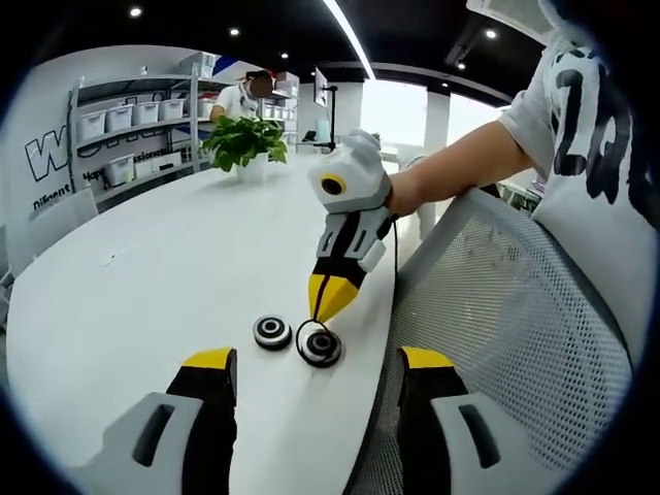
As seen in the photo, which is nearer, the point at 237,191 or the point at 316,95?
the point at 237,191

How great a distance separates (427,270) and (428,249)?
0.037 m

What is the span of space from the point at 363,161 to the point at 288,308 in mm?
203

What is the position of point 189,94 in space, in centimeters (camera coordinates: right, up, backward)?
(-160.0, 183.1, -167.6)

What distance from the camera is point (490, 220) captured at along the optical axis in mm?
207

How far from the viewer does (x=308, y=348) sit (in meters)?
0.211

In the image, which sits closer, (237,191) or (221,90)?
(237,191)

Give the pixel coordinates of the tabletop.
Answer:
(125, 310)

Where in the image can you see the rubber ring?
(301, 334)

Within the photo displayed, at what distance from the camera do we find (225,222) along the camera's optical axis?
0.509 m

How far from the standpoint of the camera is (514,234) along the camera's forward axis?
0.541 ft

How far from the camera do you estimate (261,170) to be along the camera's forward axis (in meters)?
0.848

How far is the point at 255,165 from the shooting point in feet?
2.682

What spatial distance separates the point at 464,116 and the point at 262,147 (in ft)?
18.086

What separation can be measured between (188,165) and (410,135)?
4742 millimetres

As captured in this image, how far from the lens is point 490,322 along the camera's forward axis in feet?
0.497

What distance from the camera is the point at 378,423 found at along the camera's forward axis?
0.528 ft

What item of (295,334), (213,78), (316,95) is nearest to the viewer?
(295,334)

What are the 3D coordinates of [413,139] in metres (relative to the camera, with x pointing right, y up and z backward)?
(2.097, 2.690, -4.503)
